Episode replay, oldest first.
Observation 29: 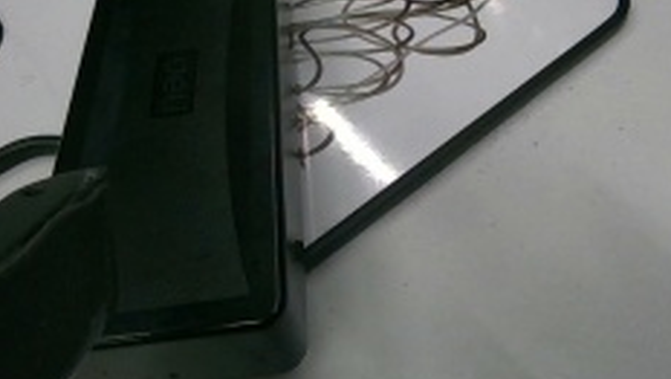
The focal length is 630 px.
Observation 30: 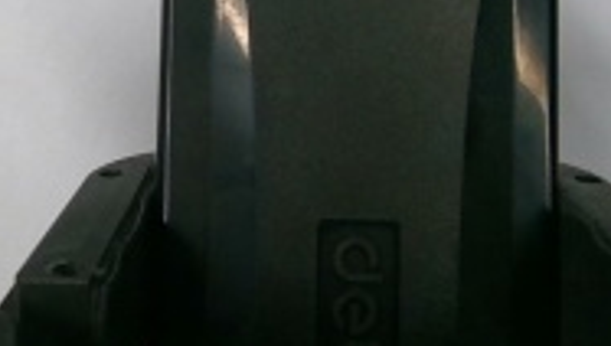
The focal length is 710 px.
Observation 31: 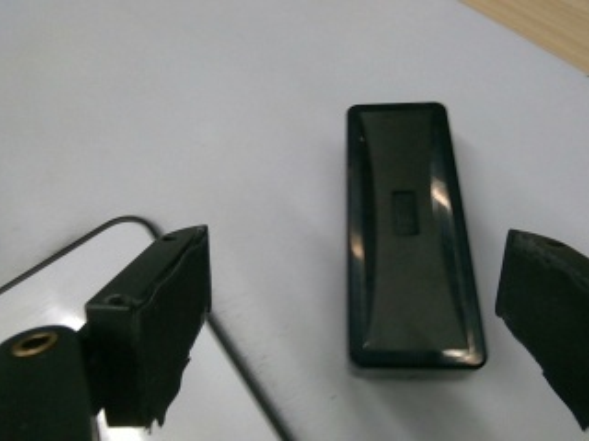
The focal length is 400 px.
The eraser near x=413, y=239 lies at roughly 160 mm from the camera.
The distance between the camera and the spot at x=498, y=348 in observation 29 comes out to 137 mm.
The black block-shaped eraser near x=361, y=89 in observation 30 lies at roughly 78 mm from the camera.
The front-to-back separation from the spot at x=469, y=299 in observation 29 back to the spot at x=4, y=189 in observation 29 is 28 mm.
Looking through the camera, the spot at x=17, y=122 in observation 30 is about 154 mm away.
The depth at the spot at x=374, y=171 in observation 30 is 77 mm.
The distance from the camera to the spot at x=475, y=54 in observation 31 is 245 mm.
